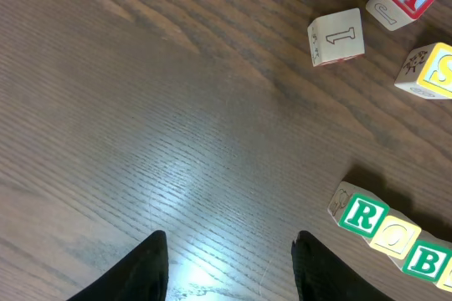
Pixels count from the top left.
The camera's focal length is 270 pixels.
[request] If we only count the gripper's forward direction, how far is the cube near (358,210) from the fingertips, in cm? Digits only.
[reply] 9.3
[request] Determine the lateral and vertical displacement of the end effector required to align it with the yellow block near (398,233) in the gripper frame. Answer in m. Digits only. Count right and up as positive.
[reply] (0.130, -0.075)
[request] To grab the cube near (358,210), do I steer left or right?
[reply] right
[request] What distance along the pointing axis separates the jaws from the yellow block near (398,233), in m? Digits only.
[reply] 0.086
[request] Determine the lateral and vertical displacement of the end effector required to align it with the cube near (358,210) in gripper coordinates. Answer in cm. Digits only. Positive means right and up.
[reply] (9.9, -5.8)
